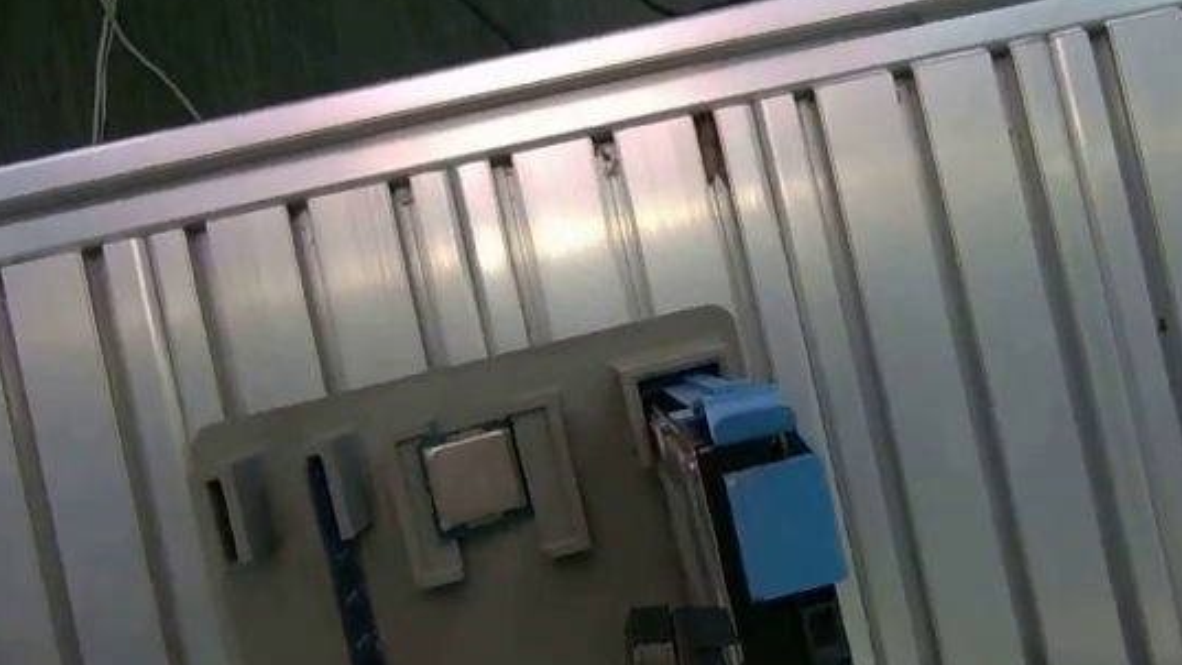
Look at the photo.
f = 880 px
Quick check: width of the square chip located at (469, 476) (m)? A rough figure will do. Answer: 0.03 m
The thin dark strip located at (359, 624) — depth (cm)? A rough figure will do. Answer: 31 cm
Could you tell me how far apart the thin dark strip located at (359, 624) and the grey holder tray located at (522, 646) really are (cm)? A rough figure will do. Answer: 6 cm
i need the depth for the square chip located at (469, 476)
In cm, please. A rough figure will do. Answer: 31 cm
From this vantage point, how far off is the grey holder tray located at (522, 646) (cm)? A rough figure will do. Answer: 32 cm
